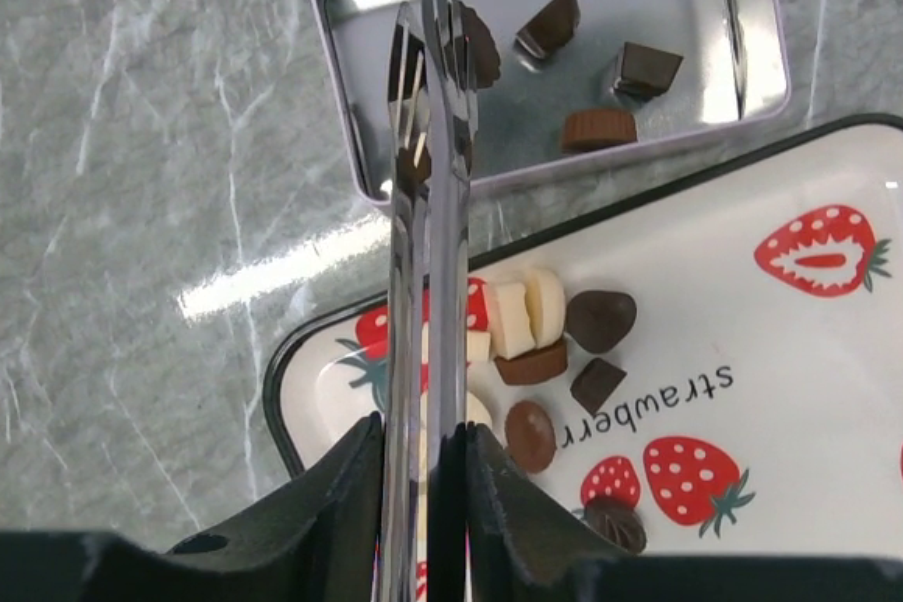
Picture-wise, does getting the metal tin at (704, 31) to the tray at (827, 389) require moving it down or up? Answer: down
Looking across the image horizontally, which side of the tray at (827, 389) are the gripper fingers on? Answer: left
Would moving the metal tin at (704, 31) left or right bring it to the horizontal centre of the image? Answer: left
